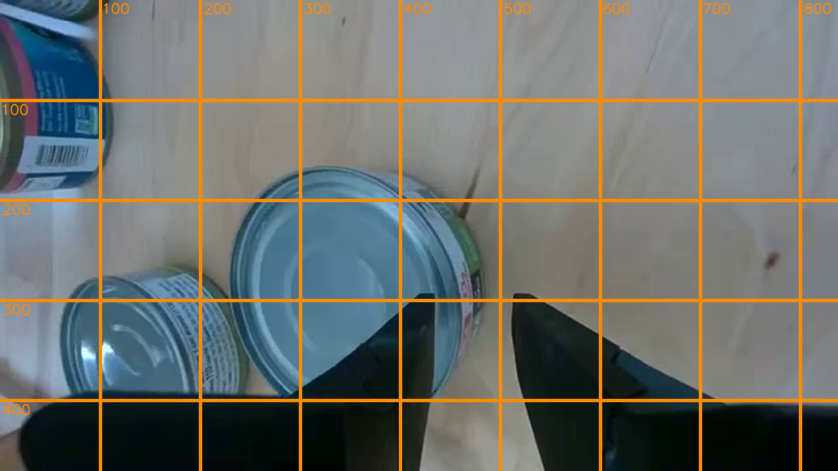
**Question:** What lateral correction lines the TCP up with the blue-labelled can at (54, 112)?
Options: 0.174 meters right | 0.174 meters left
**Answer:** 0.174 meters left

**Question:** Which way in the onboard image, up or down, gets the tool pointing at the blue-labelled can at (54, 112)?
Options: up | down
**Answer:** up

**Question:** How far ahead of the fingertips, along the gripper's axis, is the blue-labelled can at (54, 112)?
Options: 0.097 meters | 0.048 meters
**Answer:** 0.097 meters

